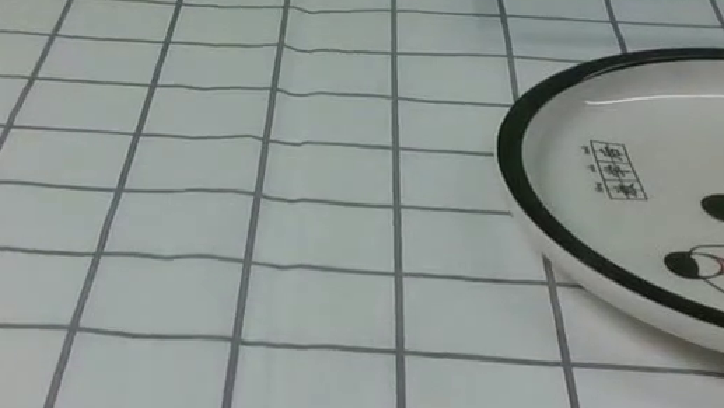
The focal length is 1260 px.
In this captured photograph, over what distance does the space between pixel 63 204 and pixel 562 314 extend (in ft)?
0.54

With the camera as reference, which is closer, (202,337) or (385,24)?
(202,337)

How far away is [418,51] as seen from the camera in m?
0.53

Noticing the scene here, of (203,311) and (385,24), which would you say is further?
(385,24)

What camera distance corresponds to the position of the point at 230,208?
1.377ft

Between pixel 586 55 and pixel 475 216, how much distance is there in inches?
5.49

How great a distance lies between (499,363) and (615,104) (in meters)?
0.15

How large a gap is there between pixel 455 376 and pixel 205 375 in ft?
0.23

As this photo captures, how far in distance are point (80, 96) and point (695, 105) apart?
23.1cm

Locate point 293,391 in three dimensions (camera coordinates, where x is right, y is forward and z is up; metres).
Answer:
(-0.019, 0.342, -0.051)

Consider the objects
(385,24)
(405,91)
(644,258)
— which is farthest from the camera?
(385,24)

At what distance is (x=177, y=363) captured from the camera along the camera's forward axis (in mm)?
349

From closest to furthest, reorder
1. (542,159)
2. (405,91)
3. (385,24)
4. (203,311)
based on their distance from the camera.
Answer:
(203,311)
(542,159)
(405,91)
(385,24)

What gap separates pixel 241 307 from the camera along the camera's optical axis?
1.226ft

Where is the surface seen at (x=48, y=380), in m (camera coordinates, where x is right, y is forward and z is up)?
(-0.086, 0.339, -0.048)

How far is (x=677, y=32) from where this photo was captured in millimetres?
560

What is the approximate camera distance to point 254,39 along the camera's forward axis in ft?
1.74

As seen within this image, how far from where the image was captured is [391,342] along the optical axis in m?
0.36

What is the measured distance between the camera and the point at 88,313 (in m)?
0.37

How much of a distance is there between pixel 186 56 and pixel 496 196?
152 millimetres

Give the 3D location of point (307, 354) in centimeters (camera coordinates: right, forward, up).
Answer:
(-1.5, 35.6, -4.3)

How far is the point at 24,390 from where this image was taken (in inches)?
13.19

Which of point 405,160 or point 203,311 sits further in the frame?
point 405,160
